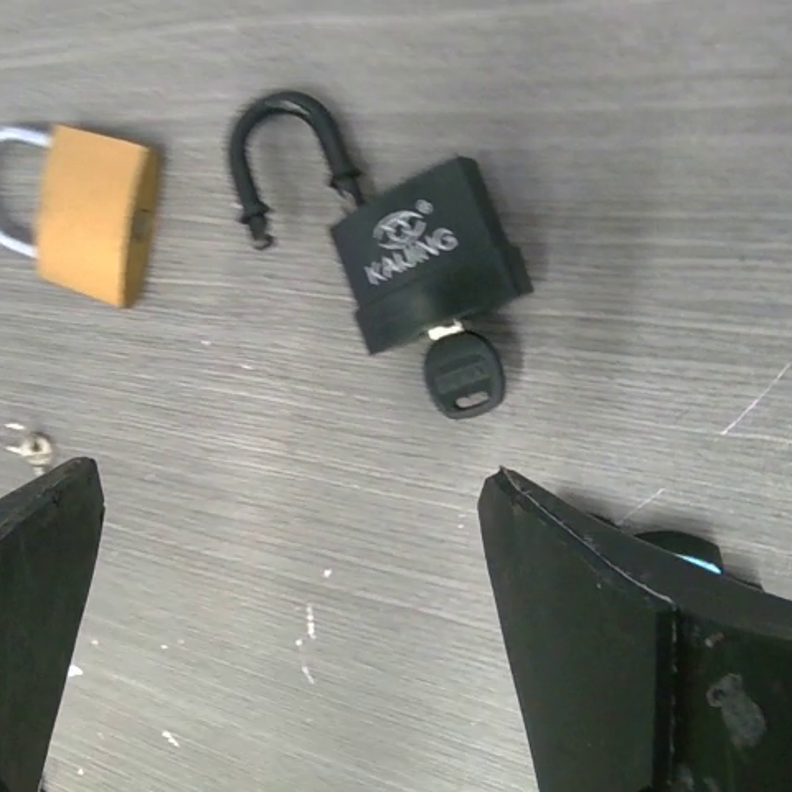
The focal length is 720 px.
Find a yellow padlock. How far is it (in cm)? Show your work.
Position in the image: (88, 240)
Opposite edges: (44, 278), (77, 130)
Size in the image = √((77 − 44)² + (278 − 130)²) = 152 px
Actual size ≈ 6.5 cm
Depth = focal length × actual size ÷ size in the image = 720 × 6.5 ÷ 152 = 30.8 cm
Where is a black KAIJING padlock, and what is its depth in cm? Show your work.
Position in the image: (429, 254)
Opposite edges: (348, 282), (462, 157)
Size in the image = √((462 − 348)² + (282 − 157)²) = 169 px
Actual size ≈ 5.4 cm
Depth = focal length × actual size ÷ size in the image = 720 × 5.4 ÷ 169 = 23.0 cm
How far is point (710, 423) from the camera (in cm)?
22.4
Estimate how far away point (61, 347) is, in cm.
33.7
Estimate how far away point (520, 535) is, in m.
0.12
